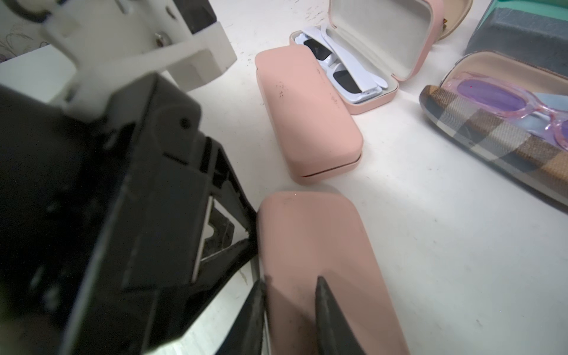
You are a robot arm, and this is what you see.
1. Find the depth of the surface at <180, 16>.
0.09 m
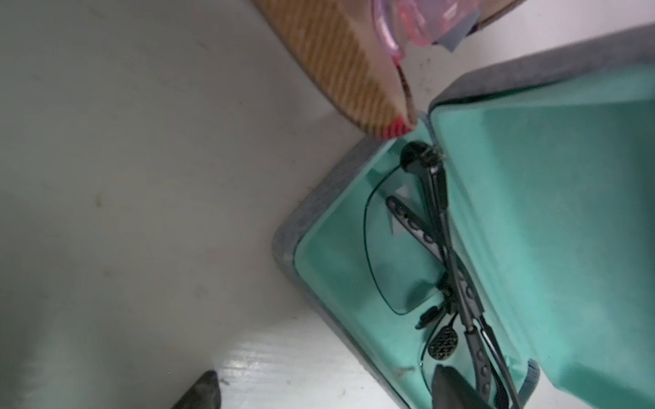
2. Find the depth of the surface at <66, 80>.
0.07 m
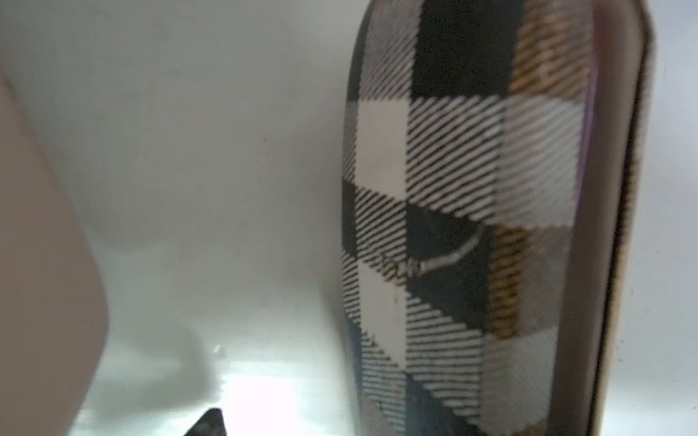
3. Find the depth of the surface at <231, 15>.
0.09 m
